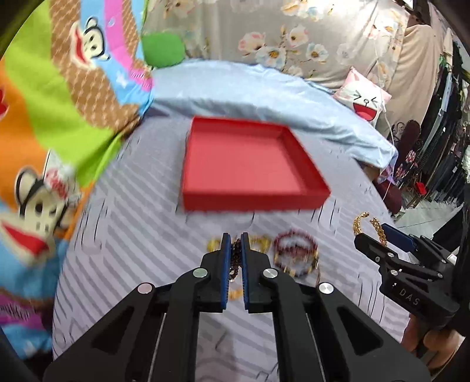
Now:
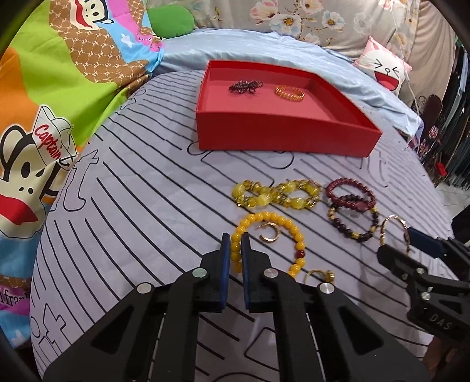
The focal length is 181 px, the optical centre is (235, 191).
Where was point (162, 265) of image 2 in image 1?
hidden
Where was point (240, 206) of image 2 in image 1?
hidden
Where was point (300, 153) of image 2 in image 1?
[261, 211]
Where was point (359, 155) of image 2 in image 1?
[312, 208]
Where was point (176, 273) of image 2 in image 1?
hidden
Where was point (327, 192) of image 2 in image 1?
[274, 242]
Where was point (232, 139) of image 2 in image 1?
[208, 205]
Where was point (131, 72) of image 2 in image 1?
[125, 118]
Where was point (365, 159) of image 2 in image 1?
[317, 210]
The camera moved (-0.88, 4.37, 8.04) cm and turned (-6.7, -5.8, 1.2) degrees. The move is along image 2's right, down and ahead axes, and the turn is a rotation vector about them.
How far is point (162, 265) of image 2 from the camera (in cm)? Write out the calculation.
Match in image 1: hidden, so can't triangulate
Estimated depth: about 12.1 cm
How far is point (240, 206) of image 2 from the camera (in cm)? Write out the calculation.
Match in image 1: hidden, so can't triangulate
Estimated depth: about 15.7 cm
